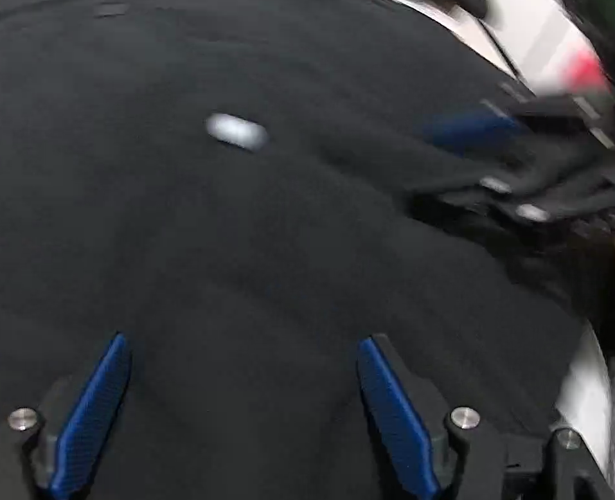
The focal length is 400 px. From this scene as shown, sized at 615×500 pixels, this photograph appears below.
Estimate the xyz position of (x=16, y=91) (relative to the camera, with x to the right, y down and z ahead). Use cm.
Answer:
(-15.3, -8.7, 15.7)

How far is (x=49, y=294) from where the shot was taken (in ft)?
0.381

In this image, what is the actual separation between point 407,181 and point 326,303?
3.41 inches

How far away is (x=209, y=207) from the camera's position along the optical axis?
0.515ft

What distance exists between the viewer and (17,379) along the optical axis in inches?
3.76

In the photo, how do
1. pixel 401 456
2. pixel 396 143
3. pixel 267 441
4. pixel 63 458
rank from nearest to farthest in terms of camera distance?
pixel 63 458
pixel 401 456
pixel 267 441
pixel 396 143

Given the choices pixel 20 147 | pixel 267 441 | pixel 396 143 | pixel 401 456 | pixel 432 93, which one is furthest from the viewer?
pixel 432 93

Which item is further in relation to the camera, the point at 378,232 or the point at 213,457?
the point at 378,232

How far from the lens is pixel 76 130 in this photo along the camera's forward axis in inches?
6.04

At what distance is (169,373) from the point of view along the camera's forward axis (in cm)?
11.6

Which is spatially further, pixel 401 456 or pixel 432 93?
pixel 432 93

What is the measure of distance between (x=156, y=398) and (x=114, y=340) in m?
0.023

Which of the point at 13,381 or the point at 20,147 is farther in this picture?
the point at 20,147

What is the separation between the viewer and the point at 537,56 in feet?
4.086

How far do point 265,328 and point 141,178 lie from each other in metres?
0.081

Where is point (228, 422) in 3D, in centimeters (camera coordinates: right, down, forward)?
(-2.3, 5.3, 11.2)

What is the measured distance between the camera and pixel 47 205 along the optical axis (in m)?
0.131

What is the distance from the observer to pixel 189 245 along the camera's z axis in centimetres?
14.5

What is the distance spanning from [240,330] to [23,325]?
0.251 ft

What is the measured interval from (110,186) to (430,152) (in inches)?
6.48

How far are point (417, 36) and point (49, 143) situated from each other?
32.0 cm

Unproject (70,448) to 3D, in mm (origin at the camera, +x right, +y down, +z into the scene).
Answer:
(-48, 42, 64)

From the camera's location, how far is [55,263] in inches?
4.83
